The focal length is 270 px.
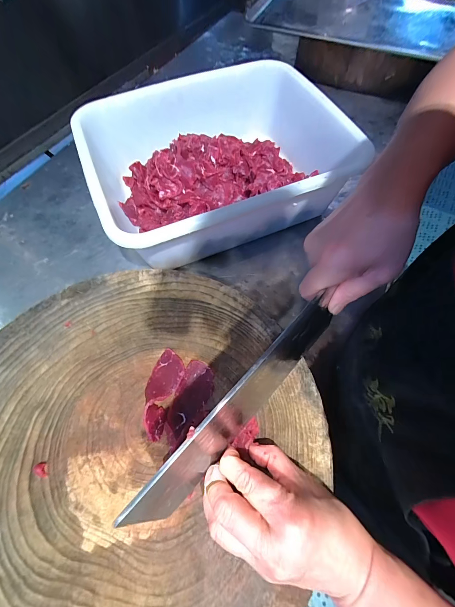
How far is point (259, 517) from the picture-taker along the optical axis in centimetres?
19.2

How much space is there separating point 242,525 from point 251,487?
23 millimetres

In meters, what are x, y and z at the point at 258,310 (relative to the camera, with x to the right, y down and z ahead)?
(0.040, 0.009, 0.348)

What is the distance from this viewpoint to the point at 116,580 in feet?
0.73

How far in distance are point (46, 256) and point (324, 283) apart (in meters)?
0.52

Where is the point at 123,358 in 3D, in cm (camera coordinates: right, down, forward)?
(-12.2, 6.4, 31.6)

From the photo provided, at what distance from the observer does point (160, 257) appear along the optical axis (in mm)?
441

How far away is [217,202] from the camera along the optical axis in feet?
1.60

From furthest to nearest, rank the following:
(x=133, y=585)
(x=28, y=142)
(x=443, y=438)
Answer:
1. (x=28, y=142)
2. (x=133, y=585)
3. (x=443, y=438)

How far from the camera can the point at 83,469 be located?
0.857 feet

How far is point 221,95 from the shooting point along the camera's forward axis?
21.93 inches

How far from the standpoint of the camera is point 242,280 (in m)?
0.49

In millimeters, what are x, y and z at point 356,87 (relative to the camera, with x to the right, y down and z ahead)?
(343, -572, 716)

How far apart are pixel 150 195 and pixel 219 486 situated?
0.46 metres

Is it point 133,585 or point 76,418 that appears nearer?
point 133,585

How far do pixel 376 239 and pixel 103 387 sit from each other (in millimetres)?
301

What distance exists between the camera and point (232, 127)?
2.082 ft

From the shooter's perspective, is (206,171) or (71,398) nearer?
(71,398)

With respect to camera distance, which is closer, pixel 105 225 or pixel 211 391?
pixel 211 391

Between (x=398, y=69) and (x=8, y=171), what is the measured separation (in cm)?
119.7

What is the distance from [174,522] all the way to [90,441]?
0.11m

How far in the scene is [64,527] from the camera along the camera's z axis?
0.24m

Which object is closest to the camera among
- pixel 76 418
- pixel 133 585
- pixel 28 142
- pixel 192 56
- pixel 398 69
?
pixel 133 585
